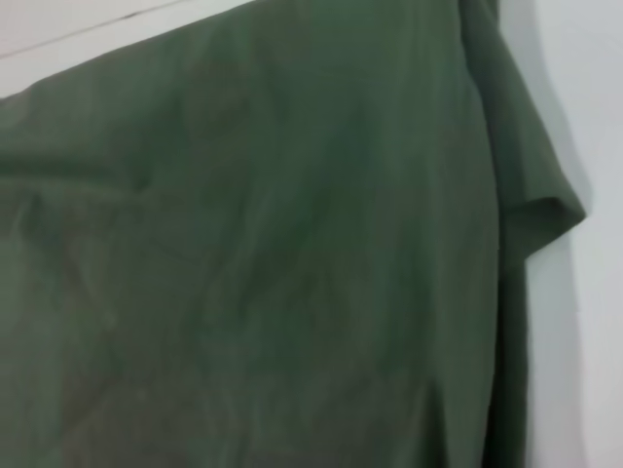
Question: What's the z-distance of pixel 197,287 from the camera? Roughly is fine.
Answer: 26 centimeters

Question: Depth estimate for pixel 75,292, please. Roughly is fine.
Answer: 29 centimeters

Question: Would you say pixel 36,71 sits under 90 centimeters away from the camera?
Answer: yes

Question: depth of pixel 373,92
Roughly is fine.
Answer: 27 centimeters

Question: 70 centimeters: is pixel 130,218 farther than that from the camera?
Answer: no

